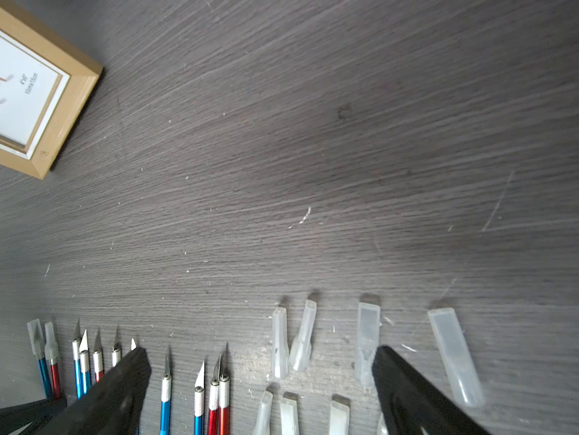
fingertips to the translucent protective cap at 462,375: 107 mm
